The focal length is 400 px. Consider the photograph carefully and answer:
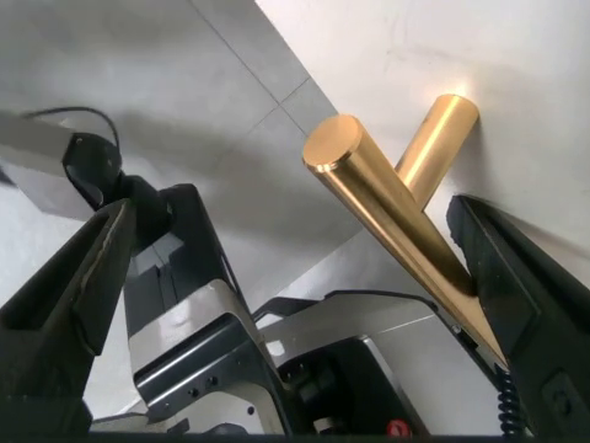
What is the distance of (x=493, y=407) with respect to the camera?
0.482 m

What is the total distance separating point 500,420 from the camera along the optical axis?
46.9 centimetres

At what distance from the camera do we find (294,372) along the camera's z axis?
638 mm

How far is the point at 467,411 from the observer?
49.4cm

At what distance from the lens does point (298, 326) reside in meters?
0.692

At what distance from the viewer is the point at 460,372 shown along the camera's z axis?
0.516m

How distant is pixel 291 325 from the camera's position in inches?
27.60
